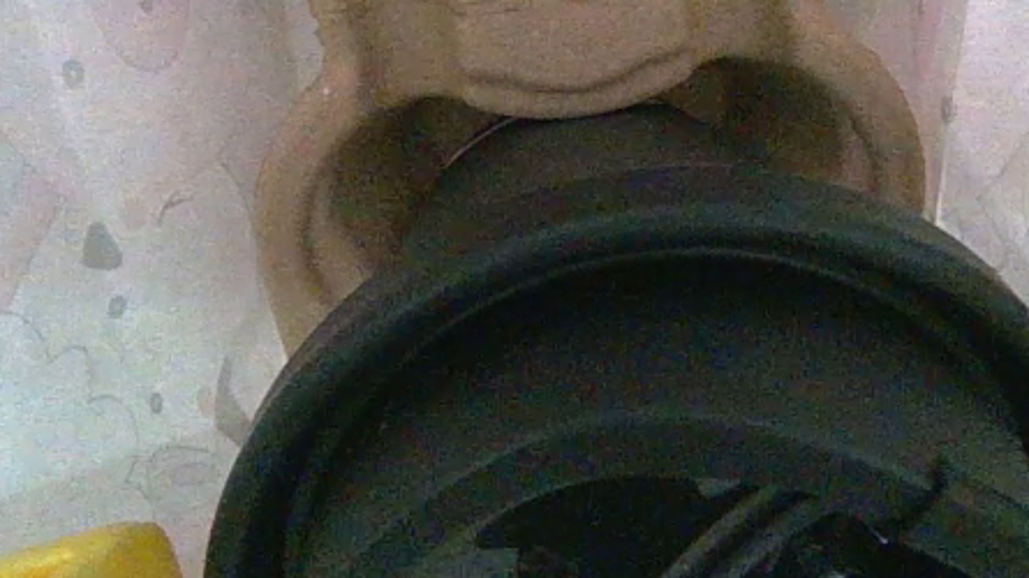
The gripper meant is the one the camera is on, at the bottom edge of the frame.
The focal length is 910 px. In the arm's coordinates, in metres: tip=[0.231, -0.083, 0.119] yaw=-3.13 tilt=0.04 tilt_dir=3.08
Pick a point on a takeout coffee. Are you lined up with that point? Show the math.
Takeout coffee: pixel (648, 371)
Going straight down, the gripper lands at: (594, 568)
Offset right in the image ≈ 0.003 m
Offset up in the image ≈ 0.031 m
Image right, in the arm's axes = (cos(yaw), sin(yaw)) = (cos(-3.13), sin(-3.13)) = (-1.000, -0.012)
Image up, in the arm's axes = (-sin(yaw), cos(yaw)) = (0.012, -1.000)
Move = offset right · image right + offset up · image up = 0.003 · (-1.000, -0.012) + 0.031 · (0.012, -1.000) = (-0.003, -0.031) m
Goal = tip + move = (0.231, -0.083) + (-0.003, -0.031) = (0.228, -0.114) m
Length of the move = √((-0.003)² + (-0.031)²) = 0.031 m
Lined up (within 0.02 m)? 0.031 ≥ 0.02, so no
